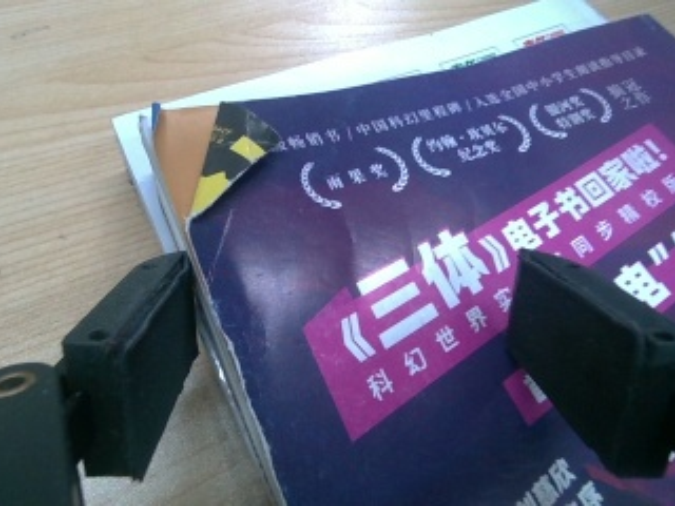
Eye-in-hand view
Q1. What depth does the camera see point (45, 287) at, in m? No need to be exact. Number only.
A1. 0.12

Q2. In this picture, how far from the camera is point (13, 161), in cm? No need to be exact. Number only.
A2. 14

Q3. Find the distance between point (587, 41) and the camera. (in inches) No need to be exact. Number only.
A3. 6

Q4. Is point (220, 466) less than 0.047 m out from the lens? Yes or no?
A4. No

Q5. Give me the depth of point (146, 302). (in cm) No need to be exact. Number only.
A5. 7

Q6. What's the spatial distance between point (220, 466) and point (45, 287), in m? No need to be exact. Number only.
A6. 0.07

